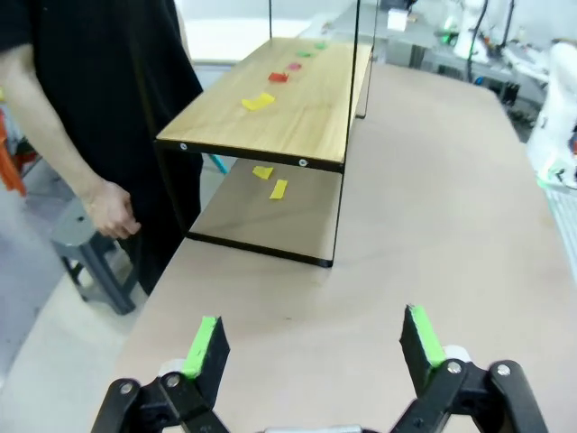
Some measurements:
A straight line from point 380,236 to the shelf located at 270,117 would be 21.8 centimeters long.
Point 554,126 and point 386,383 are 83.5 centimeters apart.
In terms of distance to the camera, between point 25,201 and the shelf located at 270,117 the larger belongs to point 25,201.
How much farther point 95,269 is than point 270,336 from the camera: 68.3 centimeters.
